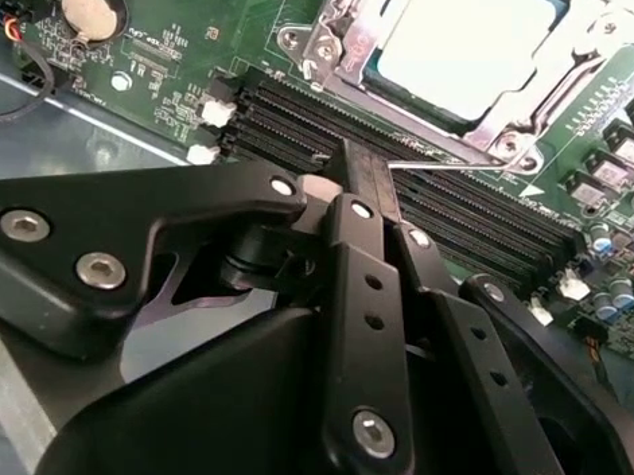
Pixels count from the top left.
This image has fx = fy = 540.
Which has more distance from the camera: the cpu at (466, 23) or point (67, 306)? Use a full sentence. Of the pair point (67, 306) and the cpu at (466, 23), the one farther out is the cpu at (466, 23).
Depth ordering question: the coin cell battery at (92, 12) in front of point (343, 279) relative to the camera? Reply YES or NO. NO
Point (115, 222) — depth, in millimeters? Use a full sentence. The depth of point (115, 222) is 83 millimeters.
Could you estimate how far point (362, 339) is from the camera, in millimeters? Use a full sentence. Measured from the camera, point (362, 339) is 80 millimeters away.
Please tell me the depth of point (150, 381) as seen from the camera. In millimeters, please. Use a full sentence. The estimated depth of point (150, 381) from the camera is 69 millimeters.
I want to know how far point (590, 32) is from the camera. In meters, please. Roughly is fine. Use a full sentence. The range from the camera to point (590, 32) is 0.15 meters.
